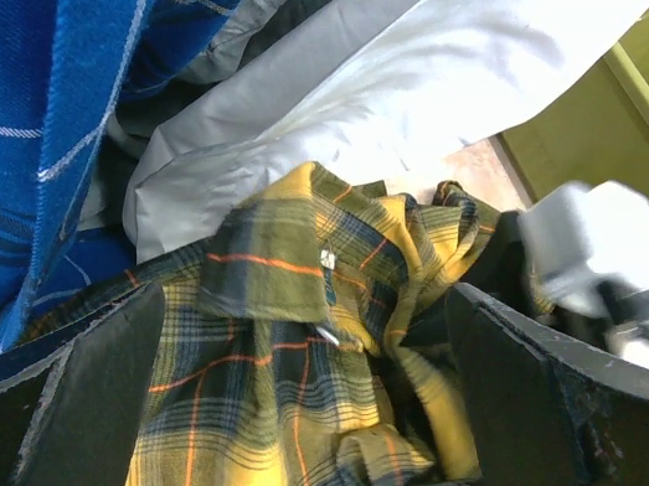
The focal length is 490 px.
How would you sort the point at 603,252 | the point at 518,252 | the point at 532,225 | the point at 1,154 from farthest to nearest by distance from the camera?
the point at 518,252 > the point at 532,225 > the point at 603,252 > the point at 1,154

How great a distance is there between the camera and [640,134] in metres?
0.373

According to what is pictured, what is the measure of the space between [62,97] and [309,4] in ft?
0.586

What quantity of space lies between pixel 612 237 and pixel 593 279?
0.049 feet

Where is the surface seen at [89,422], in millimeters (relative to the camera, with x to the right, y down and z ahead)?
(-49, 37, 99)

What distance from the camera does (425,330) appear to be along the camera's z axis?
12.01 inches

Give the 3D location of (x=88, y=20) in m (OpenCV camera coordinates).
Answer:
(-0.031, -0.029, 0.062)

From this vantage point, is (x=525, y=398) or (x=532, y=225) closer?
(x=525, y=398)

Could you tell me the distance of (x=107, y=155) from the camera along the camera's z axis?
315 millimetres

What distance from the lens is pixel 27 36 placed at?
10.7 cm

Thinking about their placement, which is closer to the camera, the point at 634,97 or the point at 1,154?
the point at 1,154

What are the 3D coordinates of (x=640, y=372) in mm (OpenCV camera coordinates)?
(53, 22, 83)

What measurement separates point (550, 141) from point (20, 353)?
18.68 inches

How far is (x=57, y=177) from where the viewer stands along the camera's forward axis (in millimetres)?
83

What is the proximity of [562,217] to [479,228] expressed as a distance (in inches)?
7.99

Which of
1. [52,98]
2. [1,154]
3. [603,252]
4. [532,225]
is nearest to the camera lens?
[52,98]

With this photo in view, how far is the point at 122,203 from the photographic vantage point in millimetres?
322

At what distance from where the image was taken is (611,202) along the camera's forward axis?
6.68 inches

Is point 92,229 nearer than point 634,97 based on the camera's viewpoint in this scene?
Yes

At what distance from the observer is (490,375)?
116mm

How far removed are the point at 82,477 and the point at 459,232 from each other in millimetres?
324

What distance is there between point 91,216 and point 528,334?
0.954 feet

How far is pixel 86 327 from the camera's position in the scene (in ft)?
0.344
